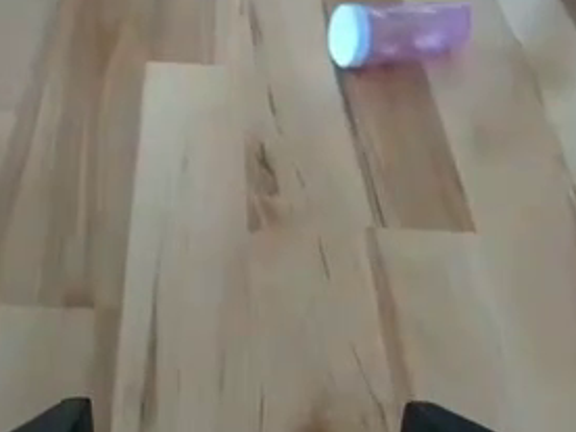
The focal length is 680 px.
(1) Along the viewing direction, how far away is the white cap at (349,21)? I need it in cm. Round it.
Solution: ~30 cm
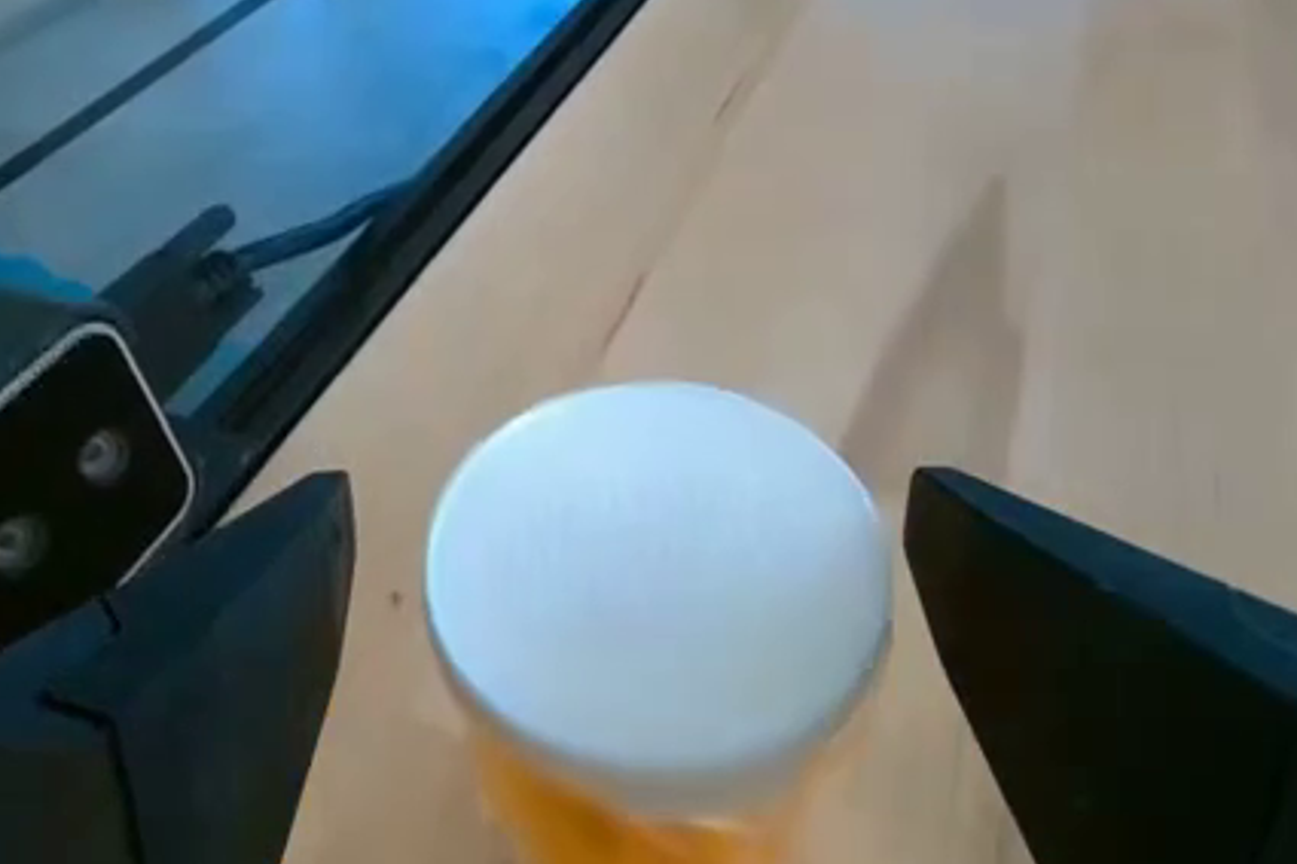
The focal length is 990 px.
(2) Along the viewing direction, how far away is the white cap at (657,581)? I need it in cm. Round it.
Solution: ~9 cm
